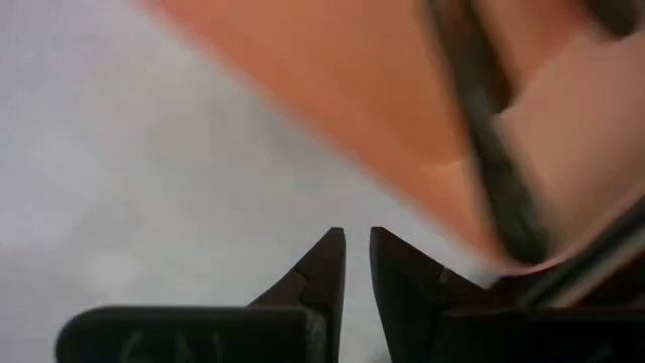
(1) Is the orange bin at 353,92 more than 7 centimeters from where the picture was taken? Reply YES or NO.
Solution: YES.
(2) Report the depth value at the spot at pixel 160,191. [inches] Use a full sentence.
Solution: From where the picture was taken, the spot at pixel 160,191 is about 6.0 inches away.
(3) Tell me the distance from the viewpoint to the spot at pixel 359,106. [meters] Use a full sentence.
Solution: Measured from the camera, the spot at pixel 359,106 is 0.145 meters away.
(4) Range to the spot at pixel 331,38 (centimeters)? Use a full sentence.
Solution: From the viewpoint of this photo, the spot at pixel 331,38 is 13.3 centimeters away.
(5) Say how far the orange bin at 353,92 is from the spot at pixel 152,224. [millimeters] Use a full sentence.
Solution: The direct distance between the orange bin at 353,92 and the spot at pixel 152,224 works out to 115 millimeters.
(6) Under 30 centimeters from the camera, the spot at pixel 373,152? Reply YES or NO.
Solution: YES.
